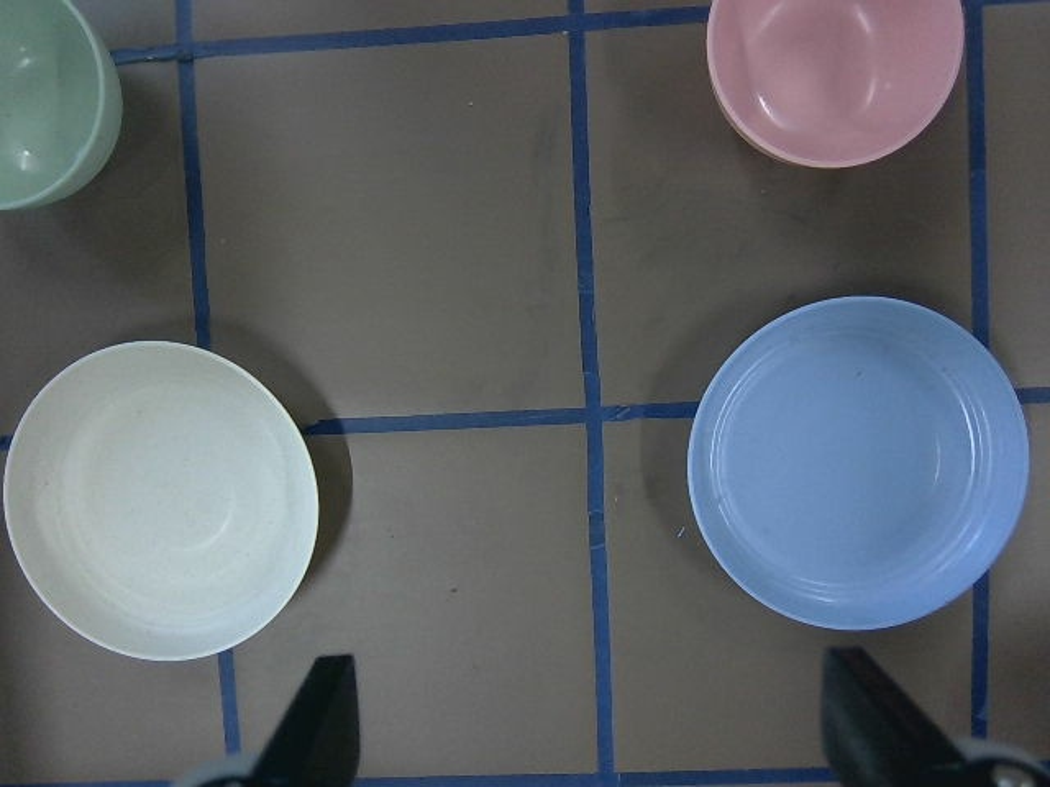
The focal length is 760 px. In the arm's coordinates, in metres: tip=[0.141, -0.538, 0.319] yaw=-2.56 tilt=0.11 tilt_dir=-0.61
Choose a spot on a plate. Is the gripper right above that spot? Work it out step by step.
Plate: at (858, 441)
Spot straight below the gripper: (571, 480)
Offset right in the picture ~ 0.178 m
Offset up in the picture ~ 0.022 m
Picture right, in the arm's axes = (cos(yaw), sin(yaw)) = (cos(-2.56), sin(-2.56)) = (-0.836, -0.549)
Picture up, in the arm's axes = (-sin(yaw), cos(yaw)) = (0.549, -0.836)
Move = offset right * picture right + offset up * picture up = 0.178 * (-0.836, -0.549) + 0.022 * (0.549, -0.836) = (-0.137, -0.116) m
Goal = tip + move = (0.141, -0.538) + (-0.137, -0.116) = (0.004, -0.654) m
Distance to move = sqrt((-0.137)**2 + (-0.116)**2) = 0.180 m
Lined up (within 0.02 m)? 0.180 >= 0.02, so no
